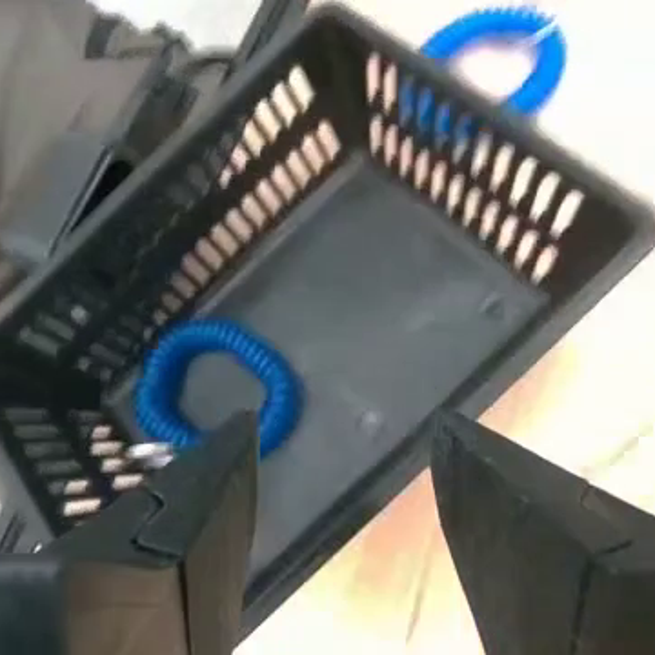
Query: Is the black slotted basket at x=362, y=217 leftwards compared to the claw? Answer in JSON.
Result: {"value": false}
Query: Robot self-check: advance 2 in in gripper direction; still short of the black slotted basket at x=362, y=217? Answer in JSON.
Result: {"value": true}
